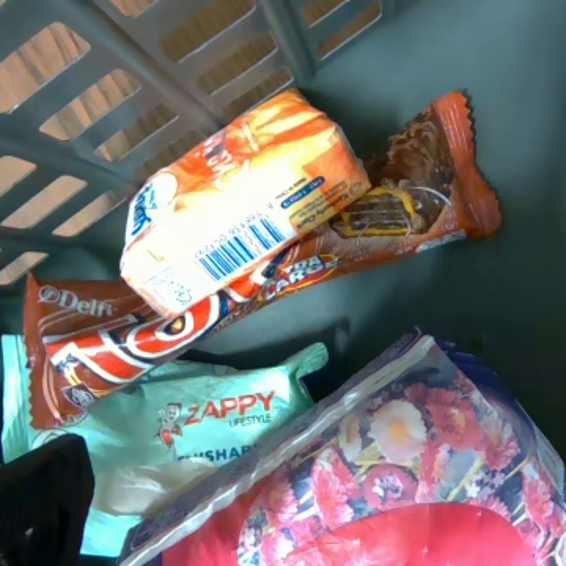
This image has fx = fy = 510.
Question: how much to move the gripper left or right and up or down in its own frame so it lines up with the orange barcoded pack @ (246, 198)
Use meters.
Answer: To center the orange barcoded pack @ (246, 198) on the tool axis, the gripper moves 0.025 meters left and 0.029 meters up.

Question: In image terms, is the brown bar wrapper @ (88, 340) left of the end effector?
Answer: yes

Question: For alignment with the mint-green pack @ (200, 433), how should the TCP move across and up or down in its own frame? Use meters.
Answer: To line the gripper up with the mint-green pack @ (200, 433) in its own frame, it should move 0.044 meters left and 0.049 meters down.

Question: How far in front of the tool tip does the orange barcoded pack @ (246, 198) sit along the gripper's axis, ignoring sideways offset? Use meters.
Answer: The gripper's remaining advance to be level with the orange barcoded pack @ (246, 198) is 0.073 meters.

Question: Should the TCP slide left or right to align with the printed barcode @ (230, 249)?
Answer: From the hand's current position, the printed barcode @ (230, 249) is to the left.

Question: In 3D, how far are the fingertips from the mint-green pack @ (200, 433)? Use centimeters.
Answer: The straight-line distance between the gripper tips and the mint-green pack @ (200, 433) is 9.0 centimeters.

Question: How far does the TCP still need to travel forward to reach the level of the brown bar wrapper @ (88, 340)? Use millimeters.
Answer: Along the tool axis, the brown bar wrapper @ (88, 340) sits beyond the tool tip by 65 millimeters.

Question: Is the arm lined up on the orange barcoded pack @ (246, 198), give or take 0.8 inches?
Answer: no

